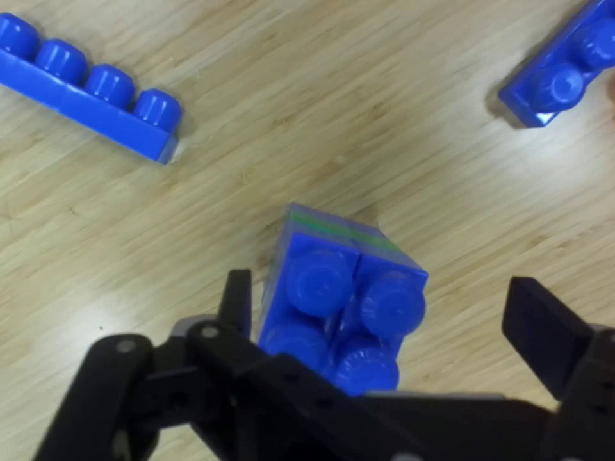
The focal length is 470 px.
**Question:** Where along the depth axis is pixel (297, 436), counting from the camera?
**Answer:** roughly 8.2 centimeters

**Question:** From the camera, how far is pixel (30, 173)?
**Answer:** roughly 30.5 centimeters

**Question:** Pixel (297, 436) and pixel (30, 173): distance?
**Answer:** roughly 29.6 centimeters

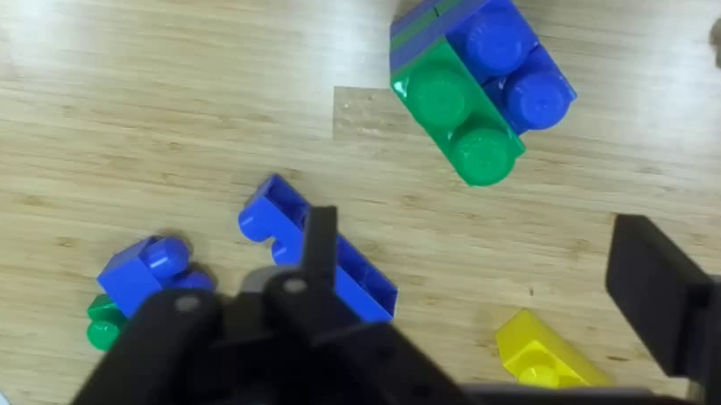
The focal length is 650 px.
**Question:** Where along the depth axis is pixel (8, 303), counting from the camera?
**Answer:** roughly 51.2 centimeters

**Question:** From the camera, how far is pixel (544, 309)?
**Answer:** roughly 48.9 centimeters

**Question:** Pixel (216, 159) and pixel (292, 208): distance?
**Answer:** roughly 6.5 centimeters

